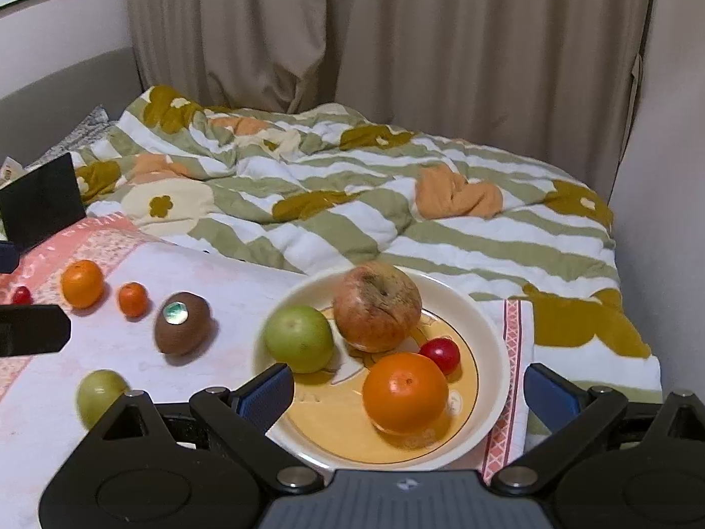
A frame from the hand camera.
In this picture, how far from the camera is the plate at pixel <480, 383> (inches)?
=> 11.3 in or so.
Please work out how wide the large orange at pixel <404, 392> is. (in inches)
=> roughly 2.3 in
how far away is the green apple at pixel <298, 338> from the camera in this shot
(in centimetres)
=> About 26.2 cm from the camera.
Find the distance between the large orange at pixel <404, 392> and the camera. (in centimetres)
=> I'd estimate 23.3 cm.
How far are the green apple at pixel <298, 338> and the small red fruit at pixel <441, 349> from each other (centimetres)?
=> About 10.9 cm apart.
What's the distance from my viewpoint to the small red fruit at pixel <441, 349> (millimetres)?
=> I'd say 288 mm.
